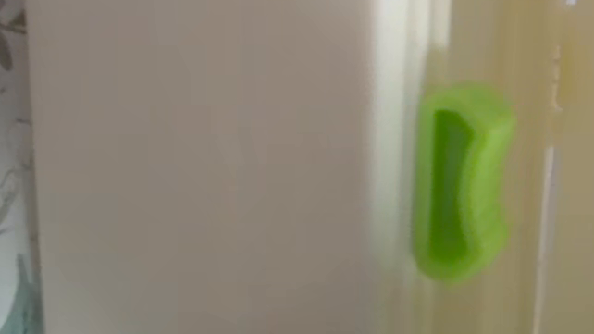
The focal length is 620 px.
1. In this image, is the green slider at (462, 189) narrower than 2.9 cm? (yes/no)
yes
2. So how long's the green slider at (462, 189)?
2.5 cm
